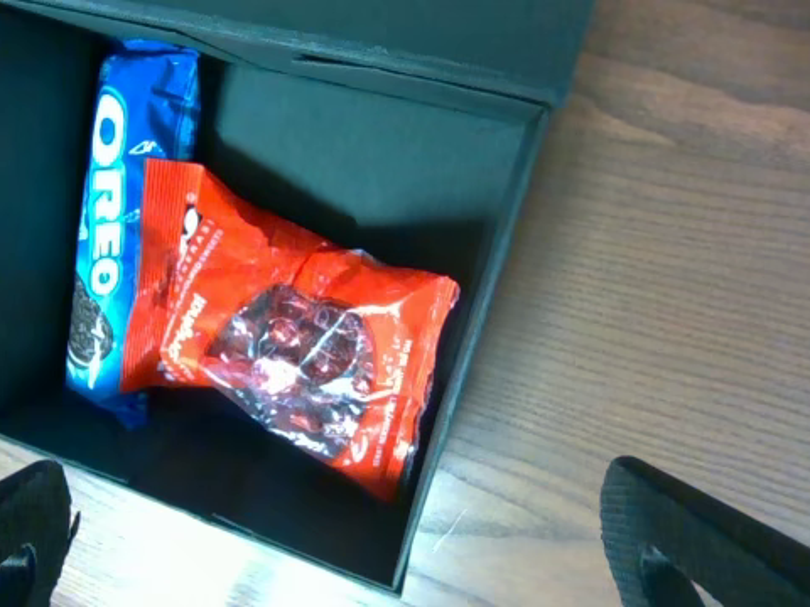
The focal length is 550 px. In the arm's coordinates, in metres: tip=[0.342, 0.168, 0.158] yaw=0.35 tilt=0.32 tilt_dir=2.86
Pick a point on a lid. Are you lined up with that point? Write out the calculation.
Lid: at (488, 44)
Going straight down, the gripper lands at: (411, 322)
Error right in the picture ~ 0.021 m
Error up in the picture ~ 0.090 m
Picture right, in the arm's axes = (cos(yaw), sin(yaw)) = (cos(0.35), sin(0.35)) = (0.939, 0.343)
Picture up, in the arm's axes = (-sin(yaw), cos(yaw)) = (-0.343, 0.939)
Move = error right * picture right + error up * picture up = 0.021 * (0.939, 0.343) + 0.090 * (-0.343, 0.939) = (-0.011, 0.092) m
Goal = tip + move = (0.342, 0.168) + (-0.011, 0.092) = (0.331, 0.260) m
Length of the move = sqrt((-0.011)**2 + 0.092**2) = 0.093 m
Lined up (within 0.02 m)? 0.093 >= 0.02, so no
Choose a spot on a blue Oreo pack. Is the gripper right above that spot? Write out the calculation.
Blue Oreo pack: at (147, 93)
Going straight down, the gripper lands at: (411, 322)
Error right in the picture ~ -0.115 m
Error up in the picture ~ 0.087 m
Picture right, in the arm's axes = (cos(yaw), sin(yaw)) = (cos(0.35), sin(0.35)) = (0.939, 0.343)
Picture up, in the arm's axes = (-sin(yaw), cos(yaw)) = (-0.343, 0.939)
Move = error right * picture right + error up * picture up = -0.115 * (0.939, 0.343) + 0.087 * (-0.343, 0.939) = (-0.138, 0.042) m
Goal = tip + move = (0.342, 0.168) + (-0.138, 0.042) = (0.204, 0.210) m
Length of the move = sqrt((-0.138)**2 + 0.042**2) = 0.144 m
Lined up (within 0.02 m)? 0.144 >= 0.02, so no
